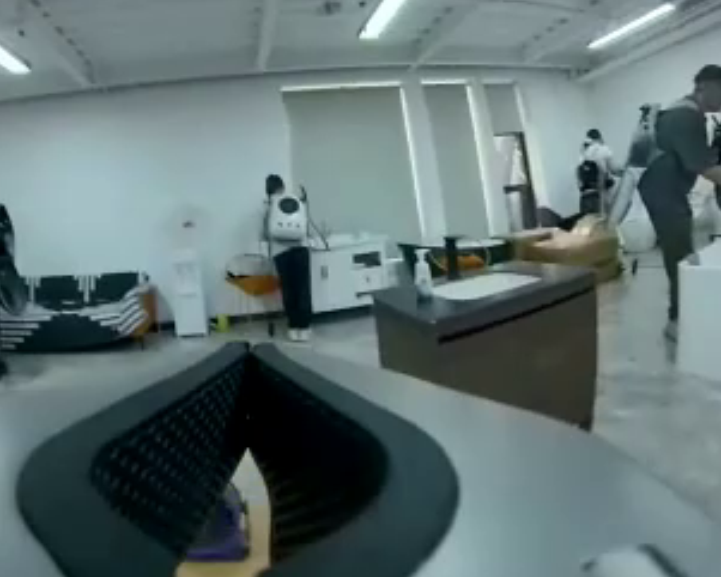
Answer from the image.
Tell me the distance from the viewpoint to the spot at [15, 233]. Give it in m.
Roughly 2.67 metres.
In this image, which is closer: the spot at [513, 223] or the spot at [317, 25]?
The spot at [317, 25] is closest.
The spot at [338, 221] and the spot at [509, 298]: which is further from the camera?
The spot at [338, 221] is more distant.
